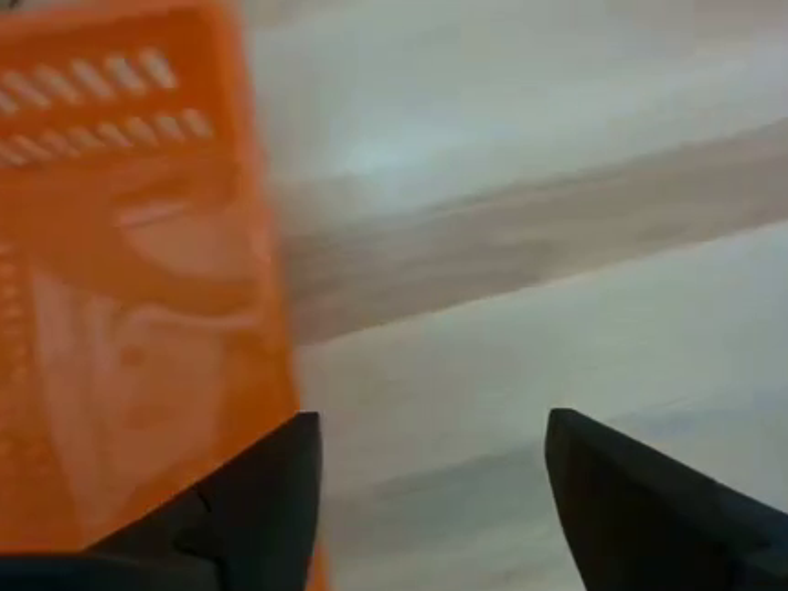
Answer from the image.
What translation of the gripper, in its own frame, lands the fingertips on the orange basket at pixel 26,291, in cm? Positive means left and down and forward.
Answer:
[+11.2, -0.9, +6.7]
